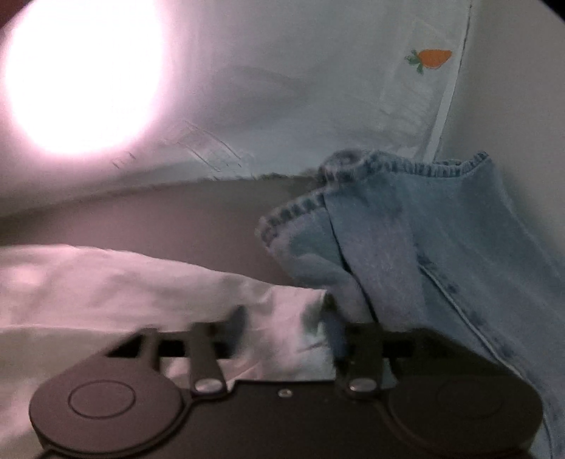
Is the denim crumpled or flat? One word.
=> Crumpled
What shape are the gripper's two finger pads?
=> Round, flat discs
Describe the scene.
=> A gripper with two black fingers is in front of a pale white cloth and a bunched piece of blue denim lying on a dark grey surface. Behind them is a pale sheet with a small orange carrot print, and a bright glare shows at the upper left.
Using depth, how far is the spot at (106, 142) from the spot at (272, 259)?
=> 251 millimetres
